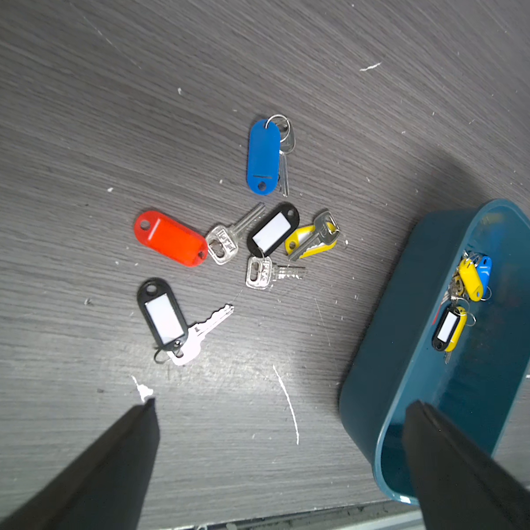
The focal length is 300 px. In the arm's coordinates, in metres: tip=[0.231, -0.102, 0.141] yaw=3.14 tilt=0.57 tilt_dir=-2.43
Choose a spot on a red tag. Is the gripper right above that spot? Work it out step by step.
Red tag: pixel (160, 232)
Spot straight below the gripper: (194, 313)
Offset right in the image ~ -0.021 m
Offset up in the image ~ 0.054 m
Image right, in the arm's axes = (cos(yaw), sin(yaw)) = (cos(3.14), sin(3.14)) = (-1.000, 0.002)
Image up, in the arm's axes = (-sin(yaw), cos(yaw)) = (-0.002, -1.000)
Move = offset right * image right + offset up * image up = -0.021 * (-1.000, 0.002) + 0.054 * (-0.002, -1.000) = (0.021, -0.054) m
Goal = tip + move = (0.231, -0.102) + (0.021, -0.054) = (0.252, -0.156) m
Length of the move = sqrt(0.021**2 + (-0.054)**2) = 0.058 m
Lined up (within 0.02 m)? 0.058 >= 0.02, so no
